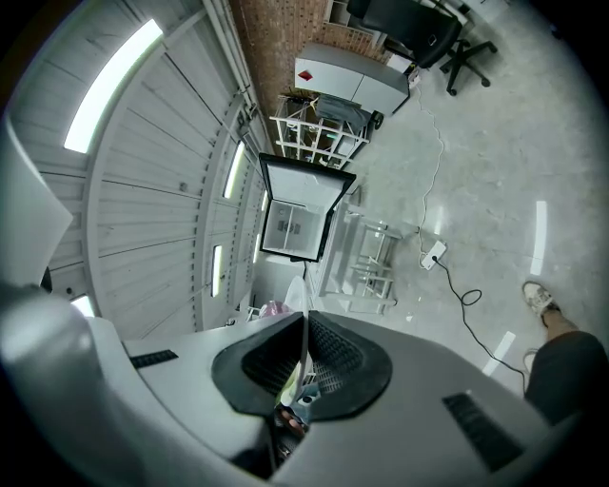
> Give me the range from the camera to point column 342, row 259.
110.4cm
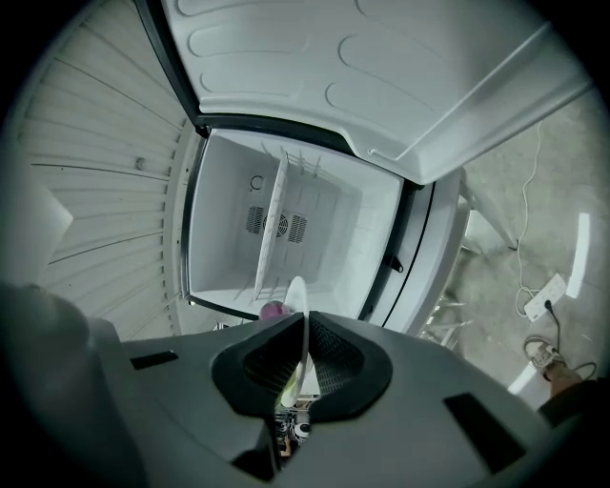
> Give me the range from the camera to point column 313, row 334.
9.5cm
